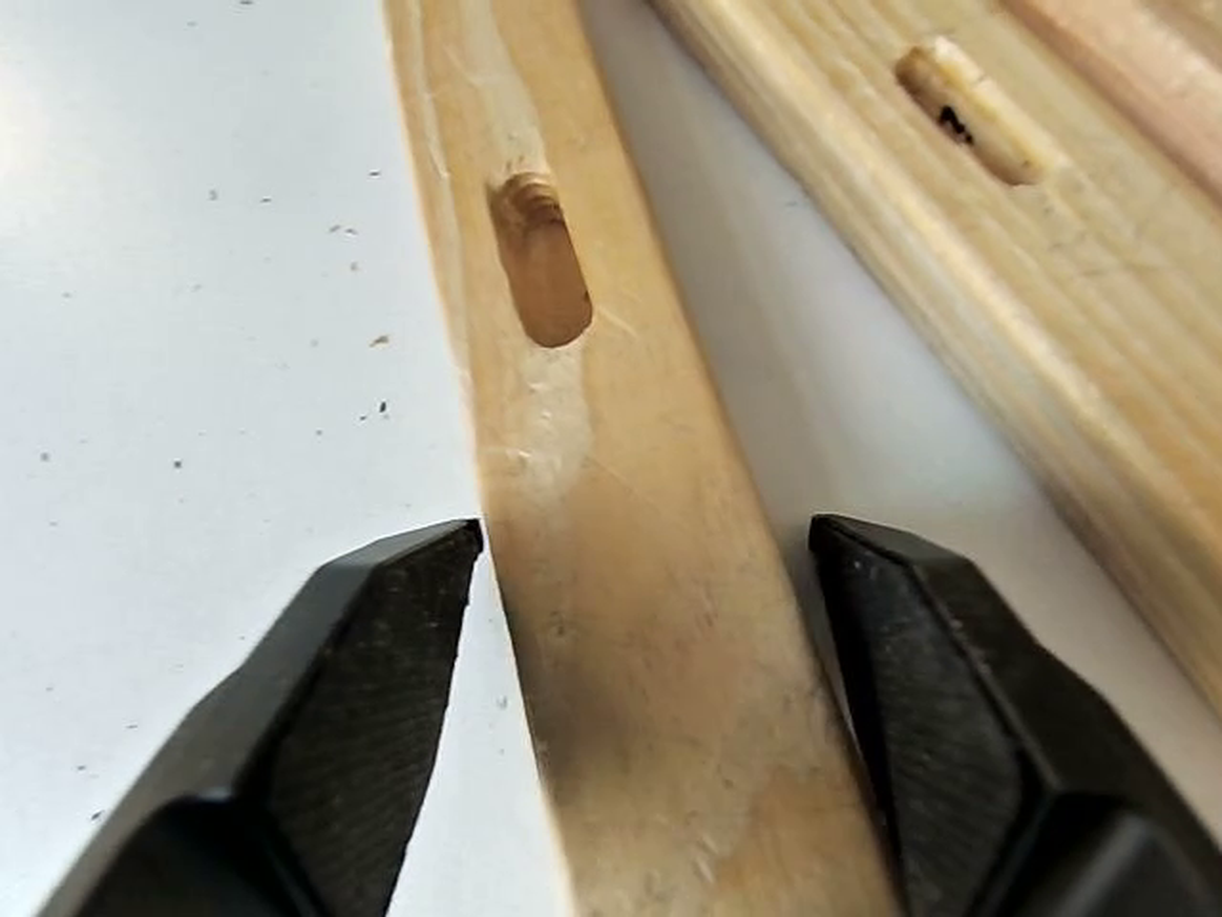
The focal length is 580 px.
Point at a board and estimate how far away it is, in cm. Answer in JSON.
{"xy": [694, 759], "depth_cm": 7.4}
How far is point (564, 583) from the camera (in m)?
0.086
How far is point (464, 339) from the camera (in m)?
0.101
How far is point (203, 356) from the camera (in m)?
0.120
